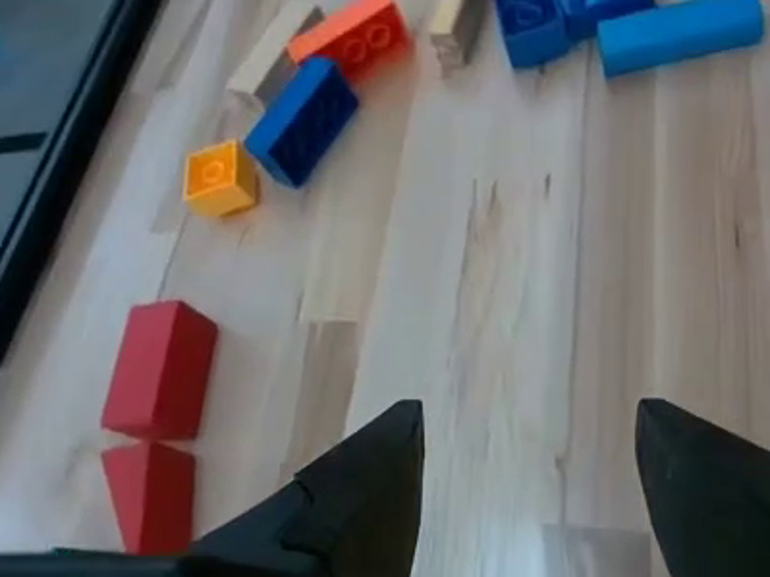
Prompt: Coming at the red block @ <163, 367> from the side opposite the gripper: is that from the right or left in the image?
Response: Left.

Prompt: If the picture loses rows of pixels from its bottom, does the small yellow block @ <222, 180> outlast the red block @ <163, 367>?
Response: Yes.

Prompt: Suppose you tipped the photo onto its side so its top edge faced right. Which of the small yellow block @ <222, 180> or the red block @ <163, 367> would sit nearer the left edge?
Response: The red block.

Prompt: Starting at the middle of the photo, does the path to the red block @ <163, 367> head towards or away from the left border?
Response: Towards.

